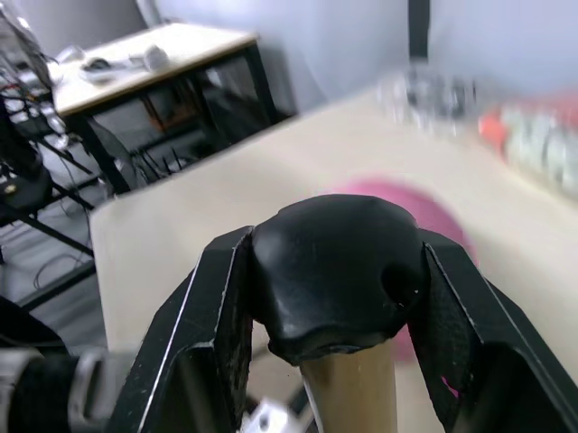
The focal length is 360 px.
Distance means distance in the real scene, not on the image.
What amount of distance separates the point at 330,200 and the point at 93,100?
1.40 m

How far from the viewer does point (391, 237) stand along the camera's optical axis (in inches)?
3.02

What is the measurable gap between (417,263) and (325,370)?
0.132 feet

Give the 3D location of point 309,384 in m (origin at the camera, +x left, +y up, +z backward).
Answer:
(-0.005, -0.049, -0.102)

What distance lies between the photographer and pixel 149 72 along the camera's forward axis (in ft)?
4.33

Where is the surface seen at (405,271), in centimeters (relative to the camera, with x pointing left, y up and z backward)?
(-2.4, -1.1, -7.2)

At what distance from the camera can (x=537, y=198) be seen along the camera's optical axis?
1.548 feet

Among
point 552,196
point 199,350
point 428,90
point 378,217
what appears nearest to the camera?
point 199,350

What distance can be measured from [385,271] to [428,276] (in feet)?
0.03

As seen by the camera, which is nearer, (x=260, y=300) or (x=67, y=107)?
(x=260, y=300)

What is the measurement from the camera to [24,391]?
0.865 ft

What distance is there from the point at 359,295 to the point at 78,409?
299 millimetres

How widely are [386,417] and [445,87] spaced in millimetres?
659

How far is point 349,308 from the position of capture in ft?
0.22

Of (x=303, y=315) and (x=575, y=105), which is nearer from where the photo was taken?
(x=303, y=315)

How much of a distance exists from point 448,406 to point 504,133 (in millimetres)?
571

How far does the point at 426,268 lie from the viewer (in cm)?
7.5

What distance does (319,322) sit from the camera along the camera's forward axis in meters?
0.07

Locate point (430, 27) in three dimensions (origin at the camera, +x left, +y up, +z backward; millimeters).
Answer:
(-352, 479, -872)

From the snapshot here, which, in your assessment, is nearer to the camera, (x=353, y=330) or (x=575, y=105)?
(x=353, y=330)

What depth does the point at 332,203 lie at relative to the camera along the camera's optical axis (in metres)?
0.09

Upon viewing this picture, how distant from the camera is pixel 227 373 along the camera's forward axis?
6.1cm

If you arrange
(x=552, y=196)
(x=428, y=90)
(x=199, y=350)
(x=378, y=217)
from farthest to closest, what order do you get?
(x=428, y=90)
(x=552, y=196)
(x=378, y=217)
(x=199, y=350)
